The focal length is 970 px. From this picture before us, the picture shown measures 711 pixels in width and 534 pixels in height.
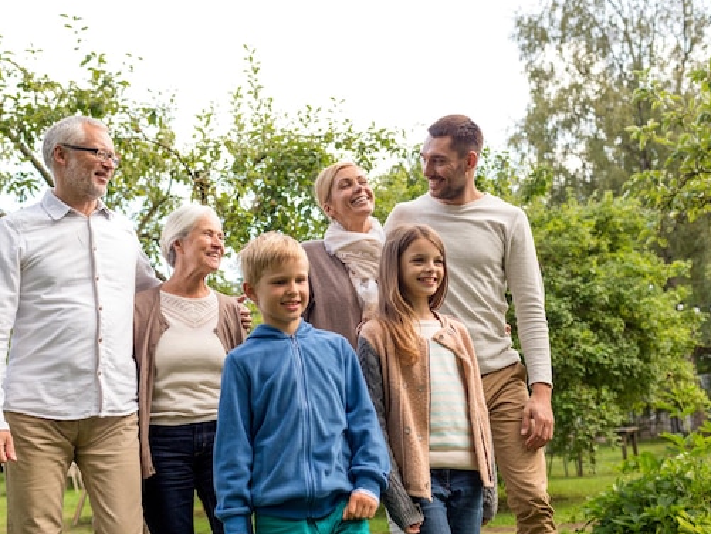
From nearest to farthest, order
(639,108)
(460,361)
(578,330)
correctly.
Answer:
(460,361)
(578,330)
(639,108)

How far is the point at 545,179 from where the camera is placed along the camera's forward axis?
50.0 ft

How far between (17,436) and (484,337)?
6.03 ft

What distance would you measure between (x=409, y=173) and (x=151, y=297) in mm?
10893

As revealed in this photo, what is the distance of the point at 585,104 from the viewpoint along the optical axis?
2723 cm

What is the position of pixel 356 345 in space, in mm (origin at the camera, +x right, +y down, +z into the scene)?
(5, 286, 3525)

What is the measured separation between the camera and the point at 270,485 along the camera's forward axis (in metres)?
2.95

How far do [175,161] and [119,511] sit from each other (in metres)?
6.59

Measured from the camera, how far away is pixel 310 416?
3.03 m

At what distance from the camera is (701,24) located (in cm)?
2688

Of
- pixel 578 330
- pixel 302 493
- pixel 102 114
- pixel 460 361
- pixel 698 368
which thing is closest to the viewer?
pixel 302 493

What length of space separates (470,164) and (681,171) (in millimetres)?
4486

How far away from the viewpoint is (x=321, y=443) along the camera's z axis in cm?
302

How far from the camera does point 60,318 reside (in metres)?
3.66

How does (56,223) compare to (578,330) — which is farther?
(578,330)

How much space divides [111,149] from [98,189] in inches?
6.7

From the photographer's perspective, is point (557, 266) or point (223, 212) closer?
point (223, 212)

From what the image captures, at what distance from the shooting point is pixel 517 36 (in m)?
28.0

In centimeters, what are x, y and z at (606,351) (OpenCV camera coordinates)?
(339, 114, 1315)

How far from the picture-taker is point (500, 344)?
3.98 metres

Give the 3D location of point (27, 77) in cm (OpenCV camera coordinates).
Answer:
(-308, -178, 905)

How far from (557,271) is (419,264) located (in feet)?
34.5

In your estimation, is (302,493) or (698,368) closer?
(302,493)
